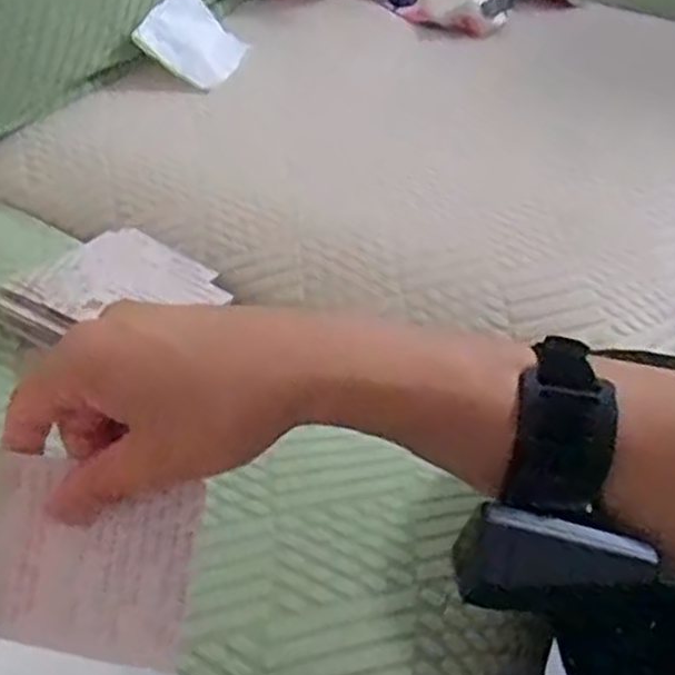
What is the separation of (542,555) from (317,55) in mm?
642

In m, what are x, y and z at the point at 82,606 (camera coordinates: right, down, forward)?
(-0.104, 0.110, 0.366)

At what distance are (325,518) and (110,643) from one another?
0.430 ft

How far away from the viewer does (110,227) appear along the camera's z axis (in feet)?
2.09

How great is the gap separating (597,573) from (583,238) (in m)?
0.34

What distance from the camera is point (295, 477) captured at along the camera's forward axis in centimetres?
47.8

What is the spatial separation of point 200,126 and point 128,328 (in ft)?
1.32

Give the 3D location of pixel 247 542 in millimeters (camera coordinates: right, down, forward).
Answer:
(-45, 102, 446)

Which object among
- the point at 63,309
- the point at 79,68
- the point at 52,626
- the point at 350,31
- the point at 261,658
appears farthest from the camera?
the point at 350,31

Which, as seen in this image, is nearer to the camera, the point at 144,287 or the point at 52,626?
the point at 52,626

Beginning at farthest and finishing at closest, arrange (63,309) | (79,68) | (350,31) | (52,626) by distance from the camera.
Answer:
1. (350,31)
2. (79,68)
3. (63,309)
4. (52,626)

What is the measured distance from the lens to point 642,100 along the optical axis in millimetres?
913

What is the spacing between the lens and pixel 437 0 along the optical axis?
887mm

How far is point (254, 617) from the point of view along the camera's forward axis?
41.8 cm

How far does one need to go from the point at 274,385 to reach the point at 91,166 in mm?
405

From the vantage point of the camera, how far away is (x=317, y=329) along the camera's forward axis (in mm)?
332

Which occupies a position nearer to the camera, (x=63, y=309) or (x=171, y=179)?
(x=63, y=309)

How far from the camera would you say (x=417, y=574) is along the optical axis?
443 millimetres

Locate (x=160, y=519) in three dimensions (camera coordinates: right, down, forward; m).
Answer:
(-0.073, 0.075, 0.368)

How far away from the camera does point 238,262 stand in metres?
0.61

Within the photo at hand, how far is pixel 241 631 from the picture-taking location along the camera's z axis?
41.4 cm

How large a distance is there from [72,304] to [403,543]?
247 mm

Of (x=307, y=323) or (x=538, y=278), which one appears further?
(x=538, y=278)
